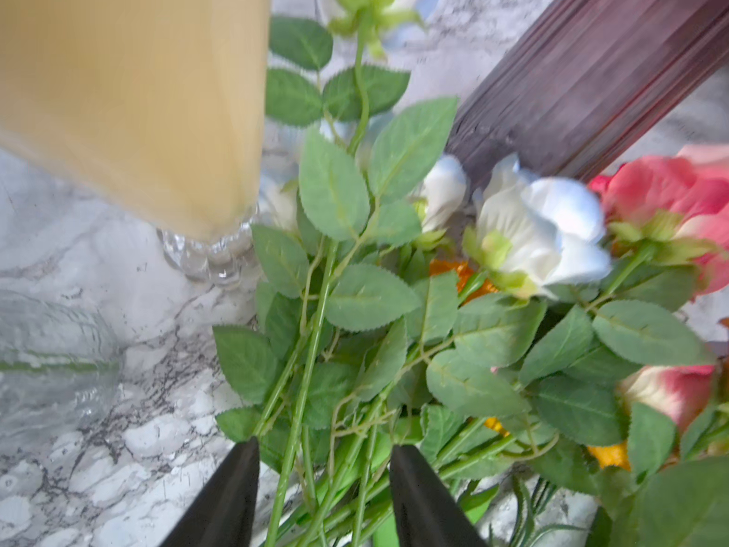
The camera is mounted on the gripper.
- What three-part shift, in the hand's frame, reaches the long green rose stem at (333, 244)? Give it in inches. Just the number. Use signs: + is right and up and forward.
= +0.2, +1.1, +3.7
- Is the pink bloom at (672, 388) less than 4 inches from where the fingers end? Answer yes or no.
= no
